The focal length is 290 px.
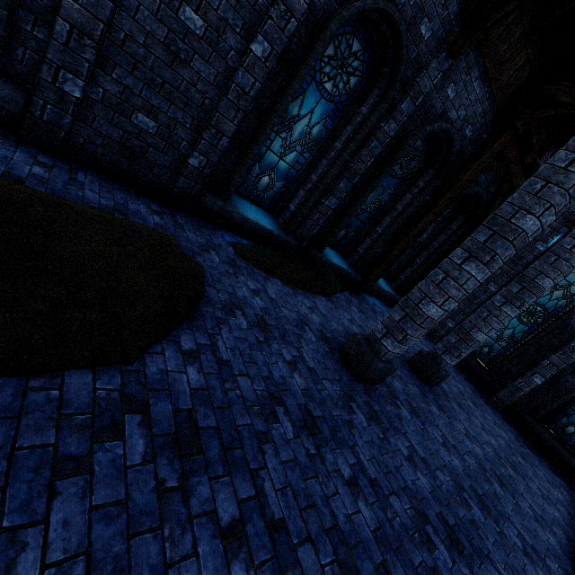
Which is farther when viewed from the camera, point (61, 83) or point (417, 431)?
point (417, 431)

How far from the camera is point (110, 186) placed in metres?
4.49

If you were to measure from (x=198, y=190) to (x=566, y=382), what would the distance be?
11751mm

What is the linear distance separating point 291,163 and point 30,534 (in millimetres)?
6382

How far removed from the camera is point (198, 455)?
7.15 feet

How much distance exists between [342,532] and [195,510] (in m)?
1.37

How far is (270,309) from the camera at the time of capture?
476 cm

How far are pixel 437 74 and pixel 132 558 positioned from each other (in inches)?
319

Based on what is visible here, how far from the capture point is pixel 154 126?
4477mm

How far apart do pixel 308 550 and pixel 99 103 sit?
5.67 metres

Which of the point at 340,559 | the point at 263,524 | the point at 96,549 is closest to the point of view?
the point at 96,549

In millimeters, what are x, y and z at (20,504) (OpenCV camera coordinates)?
(-1335, 1083, 1436)

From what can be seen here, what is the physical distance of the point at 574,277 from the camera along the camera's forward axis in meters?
9.42

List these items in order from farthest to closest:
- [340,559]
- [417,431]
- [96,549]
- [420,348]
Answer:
[420,348] → [417,431] → [340,559] → [96,549]

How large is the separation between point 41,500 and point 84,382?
2.42ft

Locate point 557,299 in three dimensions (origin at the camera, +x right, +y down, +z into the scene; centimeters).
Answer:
(899, 40, 958)

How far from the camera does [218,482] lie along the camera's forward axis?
212 centimetres

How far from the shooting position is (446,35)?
5.42 m

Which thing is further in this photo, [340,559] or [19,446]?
[340,559]

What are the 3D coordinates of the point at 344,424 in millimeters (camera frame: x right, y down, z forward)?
(721, 1732, 3635)

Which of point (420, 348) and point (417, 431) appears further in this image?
point (420, 348)

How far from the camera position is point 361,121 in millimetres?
5797

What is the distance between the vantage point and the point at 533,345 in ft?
31.3
